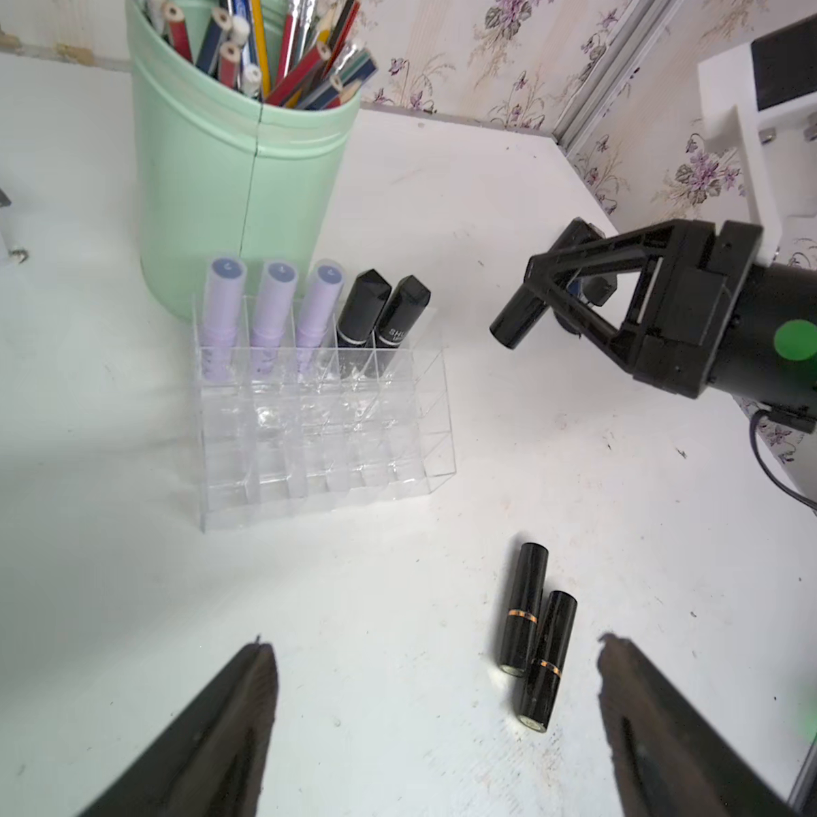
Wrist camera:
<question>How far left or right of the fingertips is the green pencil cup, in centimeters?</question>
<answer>8.9 centimetres left.</answer>
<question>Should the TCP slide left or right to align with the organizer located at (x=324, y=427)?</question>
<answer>Left.</answer>
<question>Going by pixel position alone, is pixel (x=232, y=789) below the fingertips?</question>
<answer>Yes.</answer>
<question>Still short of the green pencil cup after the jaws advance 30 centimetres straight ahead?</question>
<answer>No.</answer>
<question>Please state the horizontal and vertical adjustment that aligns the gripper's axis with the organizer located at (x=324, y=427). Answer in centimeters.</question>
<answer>7.7 centimetres left, 6.1 centimetres down.</answer>
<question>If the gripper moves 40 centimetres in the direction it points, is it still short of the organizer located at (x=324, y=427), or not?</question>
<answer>No.</answer>
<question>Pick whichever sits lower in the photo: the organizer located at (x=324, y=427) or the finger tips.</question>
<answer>The finger tips.</answer>
